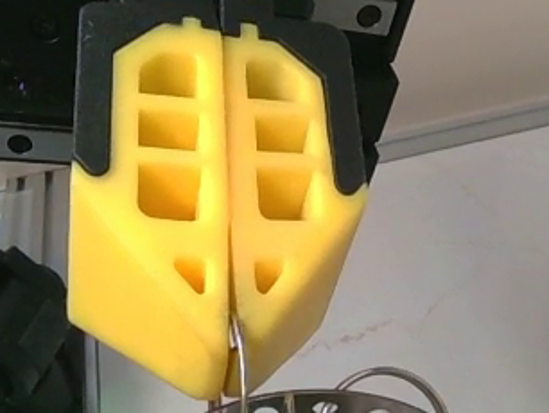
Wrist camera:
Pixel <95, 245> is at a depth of 11.0cm.
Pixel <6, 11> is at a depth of 14.4cm.
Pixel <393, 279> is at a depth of 59.0cm.
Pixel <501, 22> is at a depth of 75.9cm.
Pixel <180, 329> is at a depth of 10.5cm.
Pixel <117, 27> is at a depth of 12.7cm.
